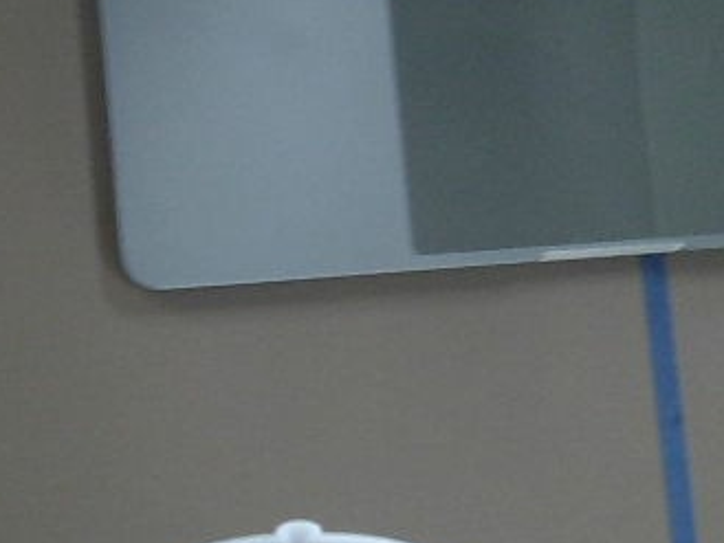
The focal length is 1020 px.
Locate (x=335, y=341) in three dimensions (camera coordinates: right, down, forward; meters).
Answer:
(-0.007, 0.020, 0.290)

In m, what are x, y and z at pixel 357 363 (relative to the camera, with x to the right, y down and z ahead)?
(-0.001, 0.026, 0.292)

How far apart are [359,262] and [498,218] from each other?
1.85 inches

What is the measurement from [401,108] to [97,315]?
107mm

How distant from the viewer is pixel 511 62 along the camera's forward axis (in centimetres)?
32.2

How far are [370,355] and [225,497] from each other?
0.059m

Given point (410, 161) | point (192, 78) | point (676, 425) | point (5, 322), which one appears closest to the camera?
point (5, 322)

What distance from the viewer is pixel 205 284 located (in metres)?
0.274

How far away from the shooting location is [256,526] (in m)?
0.272

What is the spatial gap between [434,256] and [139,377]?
9.4 cm

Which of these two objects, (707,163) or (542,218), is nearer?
(542,218)

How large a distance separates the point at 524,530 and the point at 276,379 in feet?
0.293

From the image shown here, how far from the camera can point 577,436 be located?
319mm

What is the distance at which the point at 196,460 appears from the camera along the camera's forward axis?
0.881 feet

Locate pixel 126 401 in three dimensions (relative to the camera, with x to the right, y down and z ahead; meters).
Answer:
(-0.062, 0.034, 0.263)

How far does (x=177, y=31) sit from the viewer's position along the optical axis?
280mm

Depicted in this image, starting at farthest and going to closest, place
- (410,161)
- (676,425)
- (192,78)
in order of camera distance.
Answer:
(676,425) > (410,161) > (192,78)

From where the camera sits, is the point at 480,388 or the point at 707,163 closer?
the point at 480,388

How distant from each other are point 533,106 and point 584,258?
4.9 centimetres

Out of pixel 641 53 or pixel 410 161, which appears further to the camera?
pixel 641 53

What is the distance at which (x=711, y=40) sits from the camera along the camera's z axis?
0.355m

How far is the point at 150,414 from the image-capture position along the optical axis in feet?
0.871

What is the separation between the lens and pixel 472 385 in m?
0.306
